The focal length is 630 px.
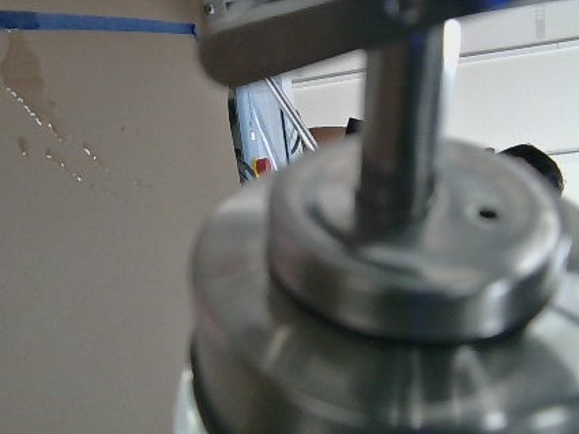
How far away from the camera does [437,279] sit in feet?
0.34

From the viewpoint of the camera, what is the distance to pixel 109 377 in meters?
0.41

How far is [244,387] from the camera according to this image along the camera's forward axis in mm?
108

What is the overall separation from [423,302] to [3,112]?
326 millimetres

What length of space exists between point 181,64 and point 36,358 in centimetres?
33.0

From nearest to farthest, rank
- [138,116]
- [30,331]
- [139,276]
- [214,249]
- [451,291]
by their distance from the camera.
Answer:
[451,291] → [214,249] → [30,331] → [139,276] → [138,116]

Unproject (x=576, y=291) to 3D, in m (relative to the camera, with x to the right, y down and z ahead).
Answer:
(0.053, 0.014, 0.115)

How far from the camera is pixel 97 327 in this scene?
405mm

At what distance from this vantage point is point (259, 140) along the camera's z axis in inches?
37.80

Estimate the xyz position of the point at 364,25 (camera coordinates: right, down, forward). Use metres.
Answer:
(0.012, -0.030, 0.098)

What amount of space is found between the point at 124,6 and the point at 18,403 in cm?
32.4

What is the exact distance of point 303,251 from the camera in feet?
0.36

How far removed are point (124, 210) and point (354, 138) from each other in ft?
1.14

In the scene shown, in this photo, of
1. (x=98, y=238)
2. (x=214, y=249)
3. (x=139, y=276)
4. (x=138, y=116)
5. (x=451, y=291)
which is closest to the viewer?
(x=451, y=291)

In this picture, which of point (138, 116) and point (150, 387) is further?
point (138, 116)

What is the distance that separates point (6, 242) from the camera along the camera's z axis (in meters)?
0.34

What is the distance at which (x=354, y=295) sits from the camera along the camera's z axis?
0.343 feet

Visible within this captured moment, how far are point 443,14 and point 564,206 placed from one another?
5.2 centimetres

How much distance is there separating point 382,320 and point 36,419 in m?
0.29

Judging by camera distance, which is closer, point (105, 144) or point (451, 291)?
point (451, 291)

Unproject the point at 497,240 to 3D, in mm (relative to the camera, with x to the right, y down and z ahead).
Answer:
(37, 4, 112)

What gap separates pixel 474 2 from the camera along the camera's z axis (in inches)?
3.74
